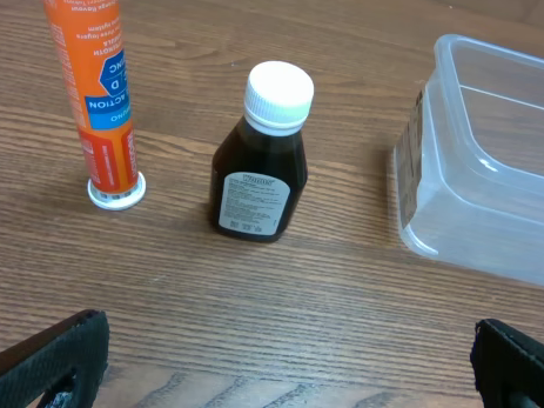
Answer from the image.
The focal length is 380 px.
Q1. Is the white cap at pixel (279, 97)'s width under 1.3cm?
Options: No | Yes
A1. No

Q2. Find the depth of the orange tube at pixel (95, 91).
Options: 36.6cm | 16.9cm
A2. 16.9cm

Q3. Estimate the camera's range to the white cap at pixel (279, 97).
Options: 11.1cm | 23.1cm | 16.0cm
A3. 16.0cm

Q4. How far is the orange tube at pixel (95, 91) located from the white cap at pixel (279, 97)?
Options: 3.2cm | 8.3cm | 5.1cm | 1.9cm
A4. 8.3cm

